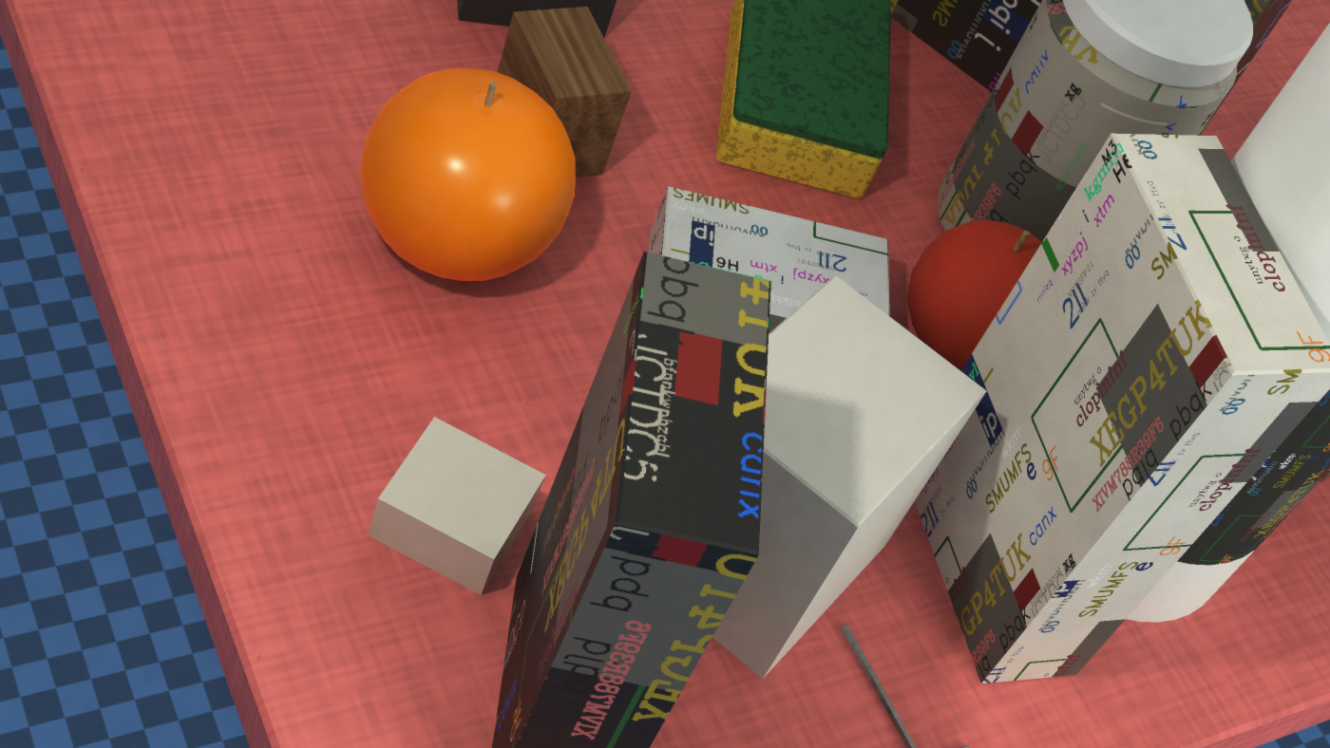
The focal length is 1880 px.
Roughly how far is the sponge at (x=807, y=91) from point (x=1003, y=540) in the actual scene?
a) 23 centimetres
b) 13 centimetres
a
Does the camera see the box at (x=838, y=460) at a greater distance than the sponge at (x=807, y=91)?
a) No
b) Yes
a
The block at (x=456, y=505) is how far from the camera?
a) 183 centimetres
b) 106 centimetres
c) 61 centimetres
c
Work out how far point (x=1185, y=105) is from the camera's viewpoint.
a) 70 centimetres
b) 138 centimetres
a
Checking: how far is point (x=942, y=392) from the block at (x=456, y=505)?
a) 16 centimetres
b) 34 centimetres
a
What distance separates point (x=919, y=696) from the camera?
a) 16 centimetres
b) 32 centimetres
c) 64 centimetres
c
